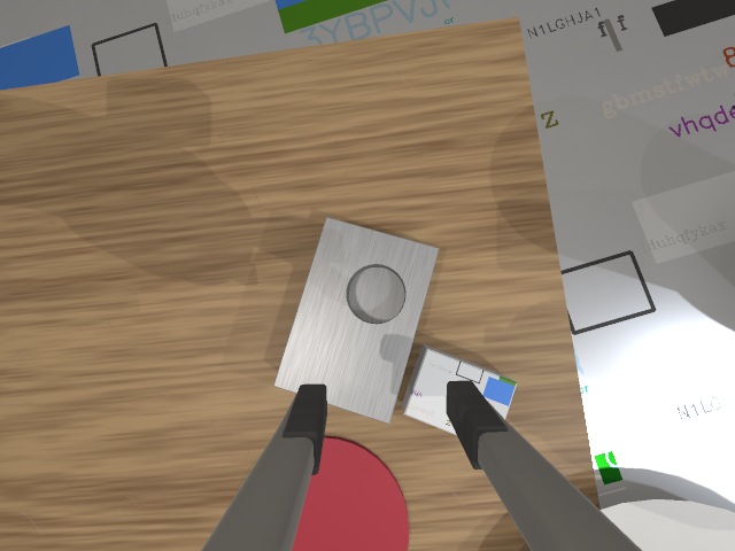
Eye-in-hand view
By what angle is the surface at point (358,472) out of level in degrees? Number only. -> 0
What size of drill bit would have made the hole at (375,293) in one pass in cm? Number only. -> 3.4
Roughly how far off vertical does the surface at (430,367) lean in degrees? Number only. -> 90
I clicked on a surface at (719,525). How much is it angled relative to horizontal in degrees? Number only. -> 15
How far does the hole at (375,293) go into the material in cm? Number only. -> 1.4
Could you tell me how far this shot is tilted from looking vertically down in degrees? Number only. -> 7
